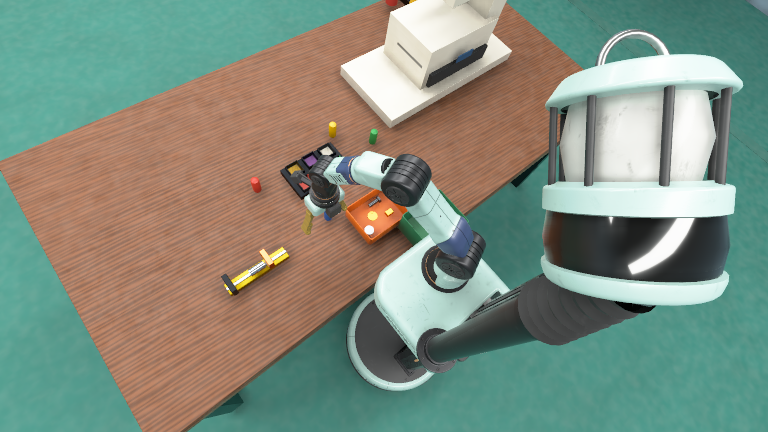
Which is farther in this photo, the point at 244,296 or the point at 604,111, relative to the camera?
the point at 244,296

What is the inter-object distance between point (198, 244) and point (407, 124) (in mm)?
808

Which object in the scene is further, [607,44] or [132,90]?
[132,90]

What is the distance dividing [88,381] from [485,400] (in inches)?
66.80

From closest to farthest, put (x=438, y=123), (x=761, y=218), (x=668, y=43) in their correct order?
(x=438, y=123) → (x=761, y=218) → (x=668, y=43)

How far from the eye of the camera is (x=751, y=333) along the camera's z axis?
6.881ft

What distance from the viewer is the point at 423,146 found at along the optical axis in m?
1.372

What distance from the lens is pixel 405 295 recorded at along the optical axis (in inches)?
33.26

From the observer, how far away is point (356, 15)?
1.601 metres

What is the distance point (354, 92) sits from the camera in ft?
4.686

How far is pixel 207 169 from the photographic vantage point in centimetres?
121.2

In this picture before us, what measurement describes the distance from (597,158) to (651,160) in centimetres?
3.2

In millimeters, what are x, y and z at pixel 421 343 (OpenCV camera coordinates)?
(79, 267, 800)

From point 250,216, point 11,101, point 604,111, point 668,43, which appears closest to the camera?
point 604,111

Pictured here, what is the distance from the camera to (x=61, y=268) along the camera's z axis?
1.030m

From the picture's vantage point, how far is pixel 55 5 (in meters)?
2.334

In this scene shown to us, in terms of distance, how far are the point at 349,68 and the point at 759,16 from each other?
423.6 cm

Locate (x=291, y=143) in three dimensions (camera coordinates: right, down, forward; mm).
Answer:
(-314, -246, 1297)

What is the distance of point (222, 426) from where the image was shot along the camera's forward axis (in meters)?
1.566

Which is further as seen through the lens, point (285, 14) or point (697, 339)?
point (285, 14)

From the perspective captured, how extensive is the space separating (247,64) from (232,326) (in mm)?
943

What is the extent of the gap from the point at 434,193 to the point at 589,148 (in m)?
0.418

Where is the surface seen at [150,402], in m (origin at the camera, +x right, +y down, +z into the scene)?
(-0.571, 0.456, 0.933)
